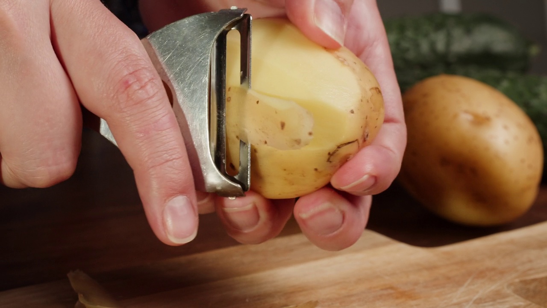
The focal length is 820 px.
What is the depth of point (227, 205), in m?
0.26
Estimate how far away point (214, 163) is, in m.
0.23
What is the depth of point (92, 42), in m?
0.22
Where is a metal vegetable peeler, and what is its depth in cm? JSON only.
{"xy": [203, 92], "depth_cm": 23.1}
